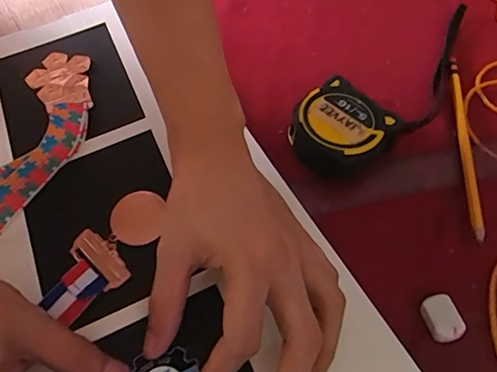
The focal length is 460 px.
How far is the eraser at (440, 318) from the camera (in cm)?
28.0
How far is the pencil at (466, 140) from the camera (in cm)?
35.0
